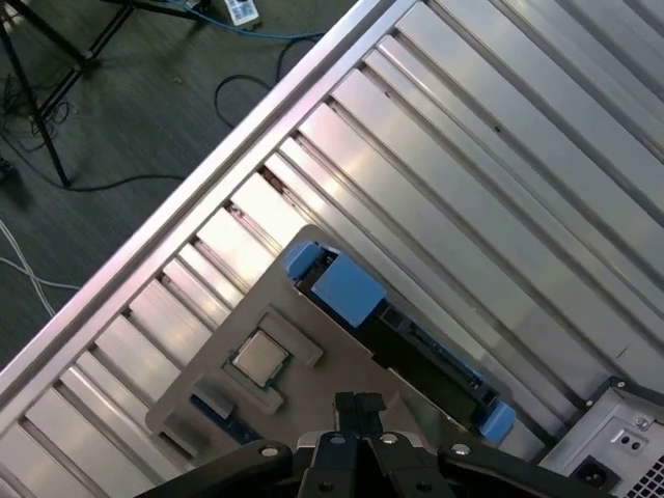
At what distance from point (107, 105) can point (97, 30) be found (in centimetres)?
21.5

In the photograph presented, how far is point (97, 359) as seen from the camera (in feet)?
1.092

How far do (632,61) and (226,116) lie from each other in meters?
1.032

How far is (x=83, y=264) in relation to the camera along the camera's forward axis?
117.3 centimetres

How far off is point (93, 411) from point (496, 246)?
1.165ft

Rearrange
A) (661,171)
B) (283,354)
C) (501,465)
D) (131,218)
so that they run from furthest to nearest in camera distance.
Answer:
(131,218) → (661,171) → (283,354) → (501,465)

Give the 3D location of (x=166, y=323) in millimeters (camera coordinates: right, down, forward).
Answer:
(-132, 56, 333)

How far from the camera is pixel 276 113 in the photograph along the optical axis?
0.341 meters

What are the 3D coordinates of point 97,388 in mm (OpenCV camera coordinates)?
(-189, 109, 331)

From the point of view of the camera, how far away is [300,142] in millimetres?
343

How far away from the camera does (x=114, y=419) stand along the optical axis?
33.0 centimetres

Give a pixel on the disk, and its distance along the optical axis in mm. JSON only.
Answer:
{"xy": [425, 358], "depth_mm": 180}

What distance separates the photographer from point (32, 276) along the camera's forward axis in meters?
1.167

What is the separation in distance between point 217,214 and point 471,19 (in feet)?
0.882

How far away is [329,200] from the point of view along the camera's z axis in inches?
13.37

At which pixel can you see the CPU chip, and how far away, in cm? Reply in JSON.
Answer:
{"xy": [260, 358], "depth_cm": 31.5}

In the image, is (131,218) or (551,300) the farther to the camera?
(131,218)

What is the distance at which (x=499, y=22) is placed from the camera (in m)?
0.345
